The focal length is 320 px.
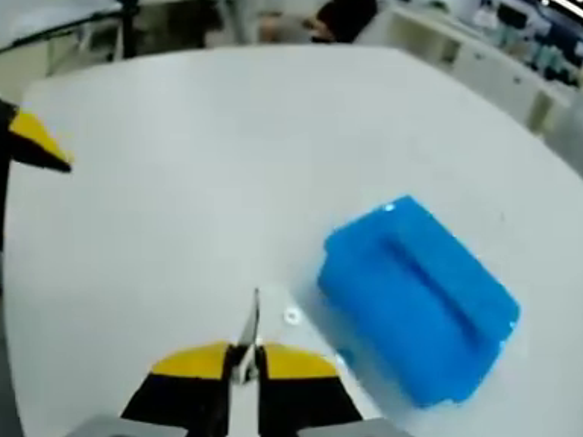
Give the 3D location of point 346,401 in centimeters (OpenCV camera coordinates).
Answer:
(1.5, 4.6, 7.0)

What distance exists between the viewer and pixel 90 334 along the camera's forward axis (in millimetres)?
201

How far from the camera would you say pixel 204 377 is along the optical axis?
78mm

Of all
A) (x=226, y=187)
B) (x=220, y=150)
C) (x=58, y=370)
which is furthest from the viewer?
(x=220, y=150)

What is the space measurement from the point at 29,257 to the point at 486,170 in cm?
67.0

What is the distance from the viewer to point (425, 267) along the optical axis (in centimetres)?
30.8

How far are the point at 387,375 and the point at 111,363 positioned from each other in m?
0.21

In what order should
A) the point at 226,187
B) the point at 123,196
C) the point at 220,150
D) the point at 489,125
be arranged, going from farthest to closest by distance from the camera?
the point at 489,125 > the point at 220,150 > the point at 226,187 > the point at 123,196

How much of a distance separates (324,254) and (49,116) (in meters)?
0.46

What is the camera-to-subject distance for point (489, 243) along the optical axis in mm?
368

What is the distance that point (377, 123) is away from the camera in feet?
1.74

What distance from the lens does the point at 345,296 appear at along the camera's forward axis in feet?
0.84

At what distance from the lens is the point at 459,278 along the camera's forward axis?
10.97 inches

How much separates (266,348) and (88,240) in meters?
0.24

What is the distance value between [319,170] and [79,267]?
0.29 m

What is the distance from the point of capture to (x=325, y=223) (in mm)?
338

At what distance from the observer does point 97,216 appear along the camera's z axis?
0.28m

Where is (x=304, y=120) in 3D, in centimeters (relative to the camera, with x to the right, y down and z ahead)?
(2.3, -15.3, 48.7)

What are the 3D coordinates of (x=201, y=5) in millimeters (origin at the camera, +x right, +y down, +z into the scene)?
(-479, -1208, 1471)

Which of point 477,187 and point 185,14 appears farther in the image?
point 185,14

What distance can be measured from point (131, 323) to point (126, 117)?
32.7cm

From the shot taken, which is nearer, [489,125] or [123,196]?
[123,196]

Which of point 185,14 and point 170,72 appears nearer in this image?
point 170,72
